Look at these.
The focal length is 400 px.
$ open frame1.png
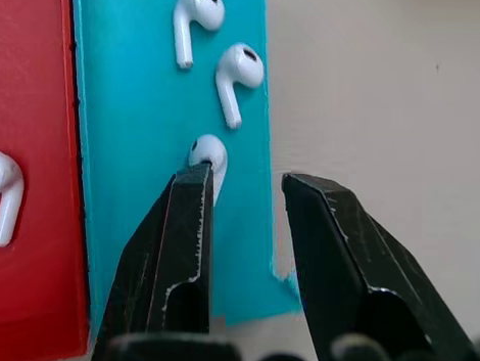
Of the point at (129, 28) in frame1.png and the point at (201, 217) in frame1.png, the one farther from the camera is the point at (129, 28) in frame1.png.
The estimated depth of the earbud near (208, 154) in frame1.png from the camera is six inches.
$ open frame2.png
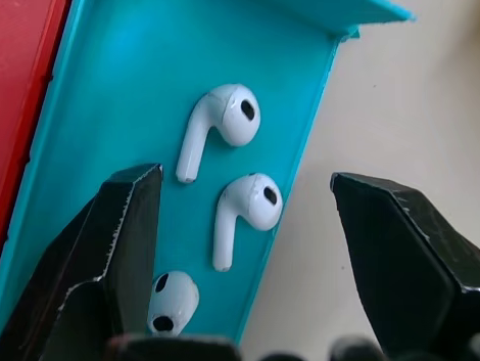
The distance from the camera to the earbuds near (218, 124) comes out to four inches.
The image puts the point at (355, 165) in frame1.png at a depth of eight inches.
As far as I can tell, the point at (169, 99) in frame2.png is four inches from the camera.
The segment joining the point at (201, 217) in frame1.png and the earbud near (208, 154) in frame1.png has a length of three inches.
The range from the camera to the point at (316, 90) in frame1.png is seven inches.
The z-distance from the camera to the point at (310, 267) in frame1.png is three inches.
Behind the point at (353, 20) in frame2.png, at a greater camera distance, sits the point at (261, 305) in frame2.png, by one inch.
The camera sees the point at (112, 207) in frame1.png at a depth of six inches.
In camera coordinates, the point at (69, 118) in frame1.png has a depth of five inches.
